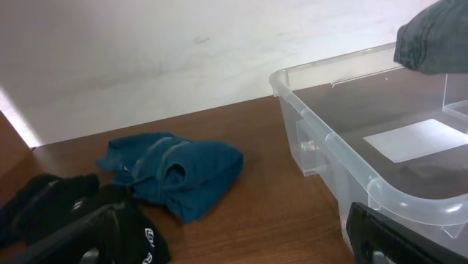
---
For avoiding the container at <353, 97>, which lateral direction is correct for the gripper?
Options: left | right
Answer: left
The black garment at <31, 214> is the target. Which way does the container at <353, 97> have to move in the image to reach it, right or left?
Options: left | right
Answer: left
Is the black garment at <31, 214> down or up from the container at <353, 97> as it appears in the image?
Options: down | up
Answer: down
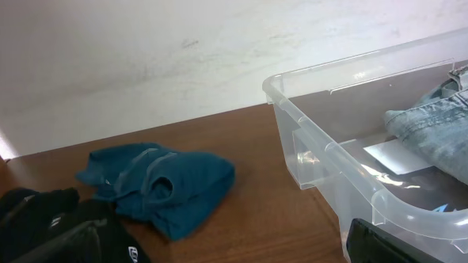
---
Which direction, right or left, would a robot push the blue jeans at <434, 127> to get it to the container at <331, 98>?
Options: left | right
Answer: left
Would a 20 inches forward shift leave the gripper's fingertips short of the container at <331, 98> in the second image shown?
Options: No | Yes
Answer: No
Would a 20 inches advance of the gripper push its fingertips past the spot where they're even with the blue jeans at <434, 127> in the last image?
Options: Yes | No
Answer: Yes
